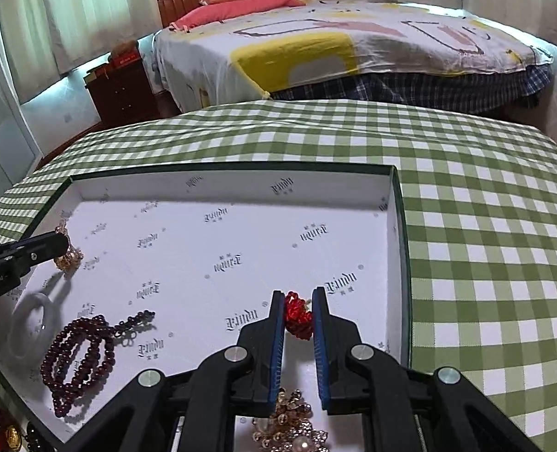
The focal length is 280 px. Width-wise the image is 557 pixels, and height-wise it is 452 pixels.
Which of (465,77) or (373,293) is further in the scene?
(465,77)

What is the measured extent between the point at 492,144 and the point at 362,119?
173mm

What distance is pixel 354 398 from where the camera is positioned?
0.199 ft

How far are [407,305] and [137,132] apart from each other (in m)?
0.420

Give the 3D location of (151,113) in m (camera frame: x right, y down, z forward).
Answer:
(-0.981, -0.856, 1.880)

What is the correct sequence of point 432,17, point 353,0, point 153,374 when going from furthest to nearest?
point 353,0 → point 432,17 → point 153,374

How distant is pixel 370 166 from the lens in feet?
0.564

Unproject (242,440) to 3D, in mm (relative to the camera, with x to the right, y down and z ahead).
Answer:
(-19, 100, 104)

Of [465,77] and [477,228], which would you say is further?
[465,77]

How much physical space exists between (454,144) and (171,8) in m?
2.400

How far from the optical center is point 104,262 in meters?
0.199

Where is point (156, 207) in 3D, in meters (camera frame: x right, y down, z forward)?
(-0.108, -0.016, 0.232)

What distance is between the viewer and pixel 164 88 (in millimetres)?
1964

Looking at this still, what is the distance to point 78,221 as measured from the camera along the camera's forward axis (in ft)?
0.810

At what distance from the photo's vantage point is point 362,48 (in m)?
0.413

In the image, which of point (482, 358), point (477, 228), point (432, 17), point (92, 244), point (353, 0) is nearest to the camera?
point (482, 358)

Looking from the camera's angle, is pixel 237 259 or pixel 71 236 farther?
pixel 71 236

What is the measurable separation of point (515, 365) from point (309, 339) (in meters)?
0.119

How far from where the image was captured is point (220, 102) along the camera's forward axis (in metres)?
0.437

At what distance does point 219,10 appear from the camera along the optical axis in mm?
1487

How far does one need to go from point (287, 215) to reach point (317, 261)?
45 mm

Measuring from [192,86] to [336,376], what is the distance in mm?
785

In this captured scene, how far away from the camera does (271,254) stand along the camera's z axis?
0.582 ft
